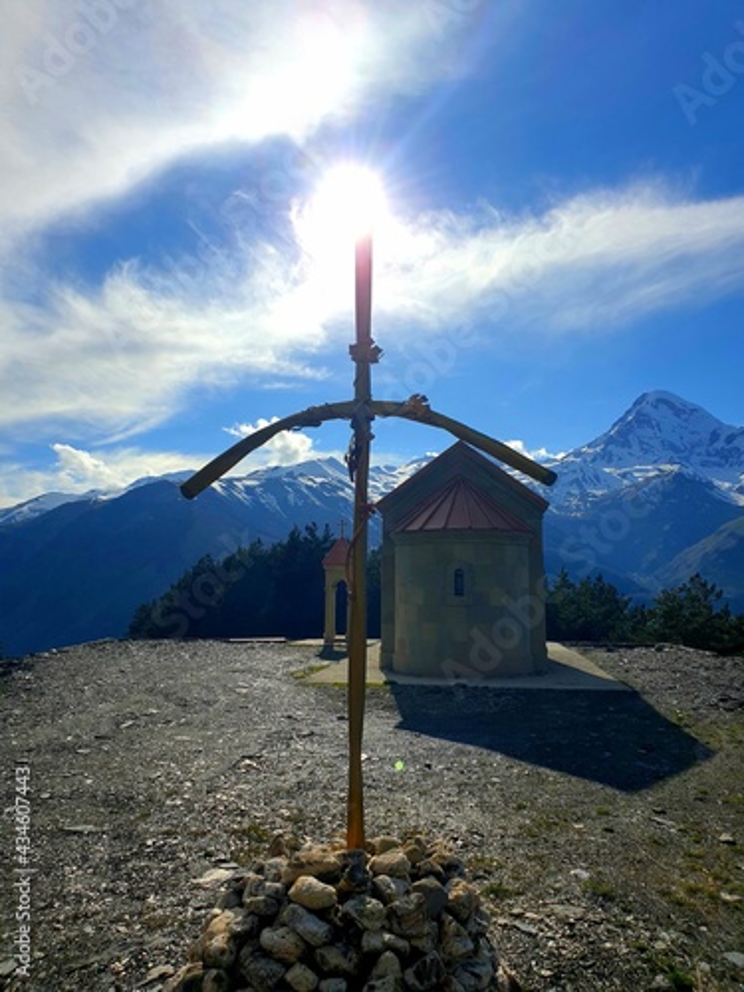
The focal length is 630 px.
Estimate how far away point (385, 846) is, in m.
6.117
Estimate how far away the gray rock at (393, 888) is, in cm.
519.5
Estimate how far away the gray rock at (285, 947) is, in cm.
481.2
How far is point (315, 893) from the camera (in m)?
5.027
